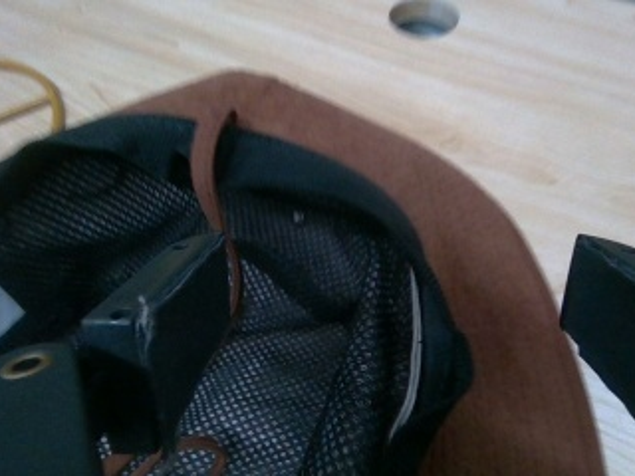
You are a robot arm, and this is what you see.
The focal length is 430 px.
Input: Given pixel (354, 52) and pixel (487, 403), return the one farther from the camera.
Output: Pixel (354, 52).
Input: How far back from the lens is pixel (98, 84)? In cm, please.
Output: Approx. 29.7 cm.
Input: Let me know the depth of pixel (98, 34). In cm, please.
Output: Approx. 32.9 cm.
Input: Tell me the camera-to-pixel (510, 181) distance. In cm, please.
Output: Approx. 22.5 cm.
